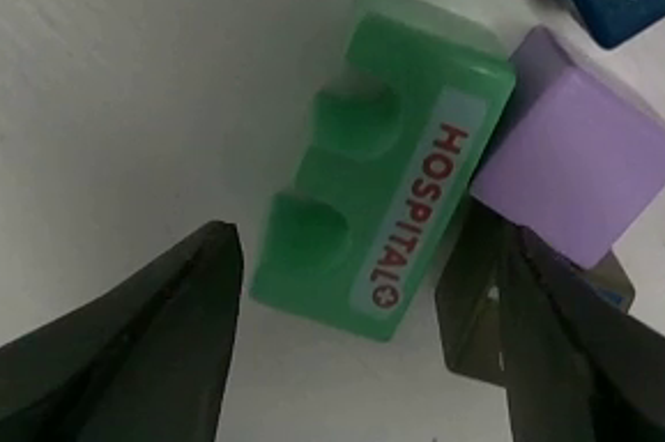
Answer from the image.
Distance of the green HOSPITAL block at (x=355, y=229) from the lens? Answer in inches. 6.5 inches
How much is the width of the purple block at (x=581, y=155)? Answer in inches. 1.2 inches
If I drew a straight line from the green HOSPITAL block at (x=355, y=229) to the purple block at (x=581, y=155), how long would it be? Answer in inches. 1.7 inches
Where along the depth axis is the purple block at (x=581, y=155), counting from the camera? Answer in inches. 6.4 inches
